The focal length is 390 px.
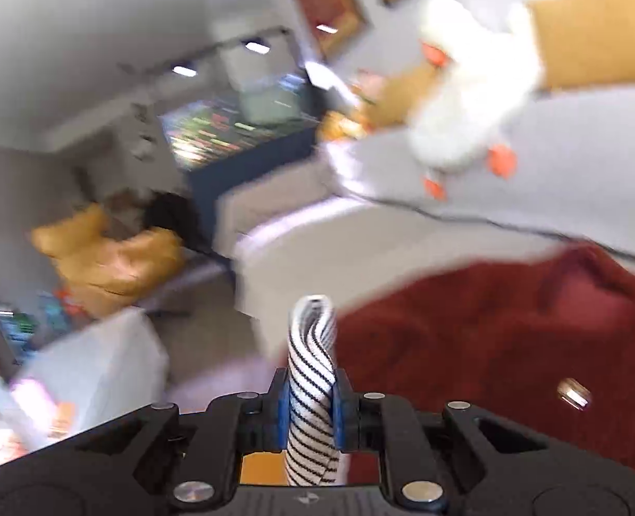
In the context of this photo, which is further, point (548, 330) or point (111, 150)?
point (111, 150)

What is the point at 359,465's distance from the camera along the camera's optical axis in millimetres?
248

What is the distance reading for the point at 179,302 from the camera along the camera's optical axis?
2.856 meters

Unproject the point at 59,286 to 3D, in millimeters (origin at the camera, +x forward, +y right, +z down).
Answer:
(3791, -2999, 284)

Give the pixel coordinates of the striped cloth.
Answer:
(312,339)

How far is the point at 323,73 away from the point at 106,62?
285.1 centimetres

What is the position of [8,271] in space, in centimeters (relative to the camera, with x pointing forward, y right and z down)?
(278.6, -287.9, 6.8)

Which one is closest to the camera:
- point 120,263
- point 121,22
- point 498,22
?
point 498,22

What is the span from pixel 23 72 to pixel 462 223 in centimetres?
402.5

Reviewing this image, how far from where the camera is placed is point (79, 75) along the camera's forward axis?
3.383 m

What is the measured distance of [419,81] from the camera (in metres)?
1.187

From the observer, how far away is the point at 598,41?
1.666 ft

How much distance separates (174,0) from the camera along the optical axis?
9.051ft

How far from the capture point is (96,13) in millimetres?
2418

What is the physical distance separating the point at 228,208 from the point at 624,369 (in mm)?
2043

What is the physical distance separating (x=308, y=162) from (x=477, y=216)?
1.339 metres

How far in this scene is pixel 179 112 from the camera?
2109 millimetres

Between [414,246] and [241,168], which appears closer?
[414,246]
